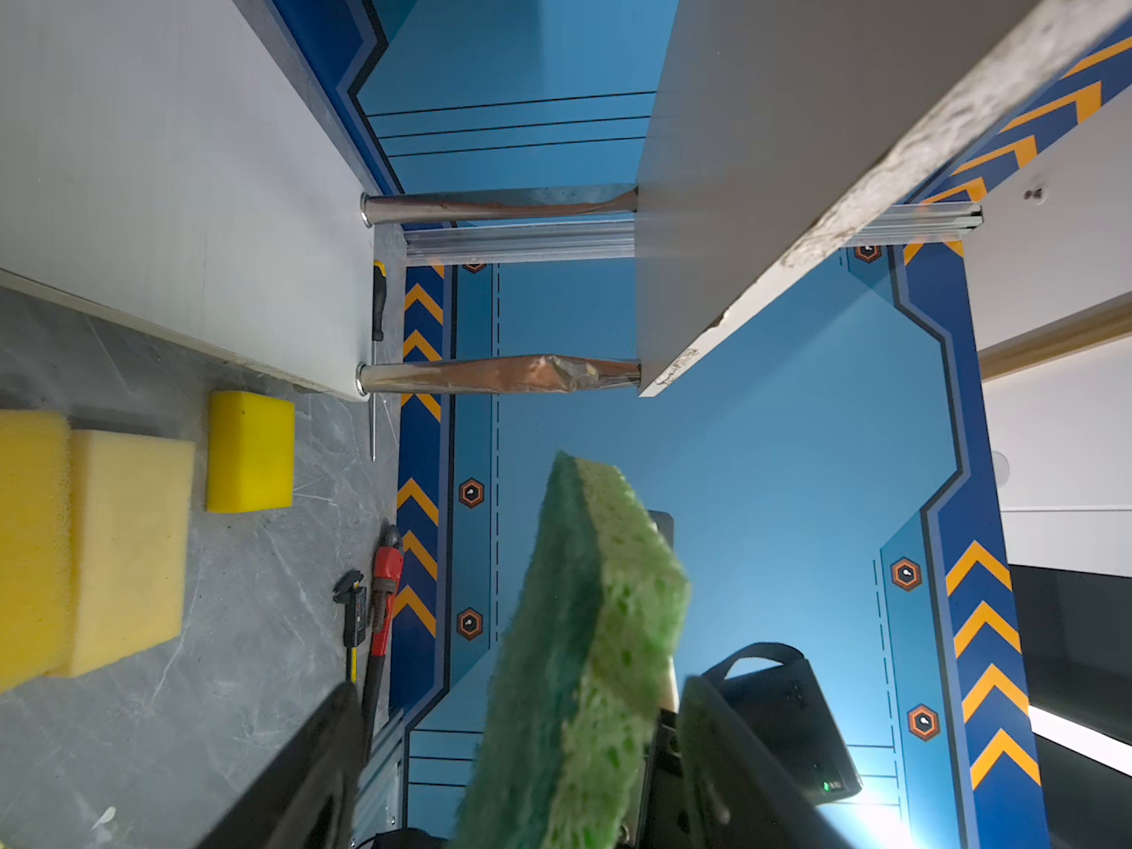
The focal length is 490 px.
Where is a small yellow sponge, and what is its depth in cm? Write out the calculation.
Pixel: (250, 420)
Opposite edges: (209, 451), (294, 454)
Size in pixels = √((294 - 209)² + (454 - 451)²) = 85 px
Physical size ≈ 6.5 cm
Depth = focal length × physical size / size in pixels = 490 × 6.5 / 85 = 37.5 cm
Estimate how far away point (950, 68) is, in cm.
9.0
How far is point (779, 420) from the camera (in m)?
0.798
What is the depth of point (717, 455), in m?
0.800
